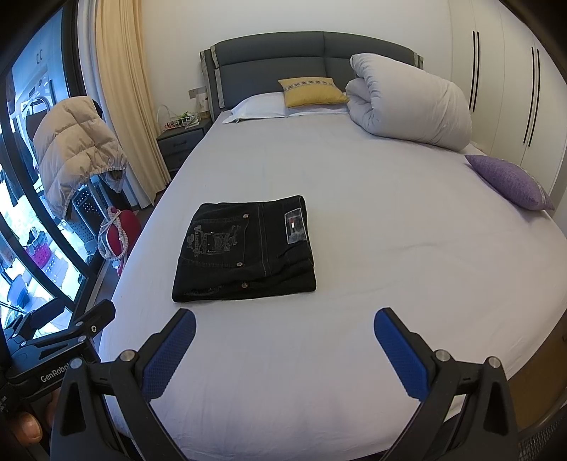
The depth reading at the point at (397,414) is 19 cm.
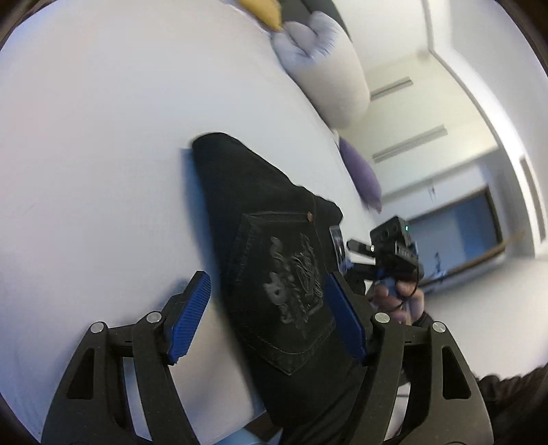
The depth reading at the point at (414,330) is 8 cm.
